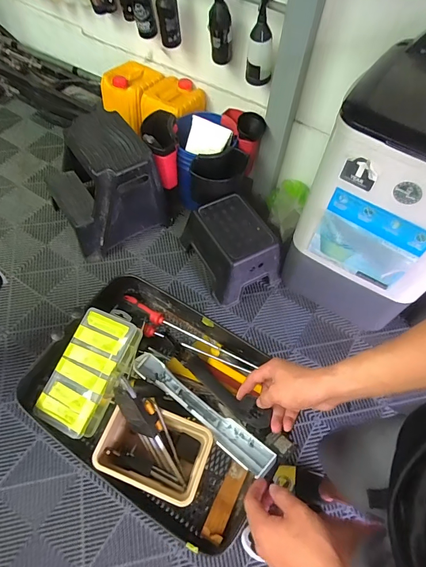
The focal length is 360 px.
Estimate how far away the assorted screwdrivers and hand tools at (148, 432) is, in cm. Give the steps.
Endpoints: (122, 377), (182, 487)
True span ≈ 20.0 cm
Span in pixels = √((182 − 122)² + (487 − 377)²) = 125 px
Distance from the camera = focal length × true span / span in pixels = 360 × 20.0 / 125 = 57.6 cm
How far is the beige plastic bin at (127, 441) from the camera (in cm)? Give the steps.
Endpoints: (104, 428), (203, 473)
True span ≈ 17.6 cm
Span in pixels = √((203 − 104)² + (473 − 428)²) = 109 px
Distance from the camera = focal length × true span / span in pixels = 360 × 17.6 / 109 = 58.1 cm
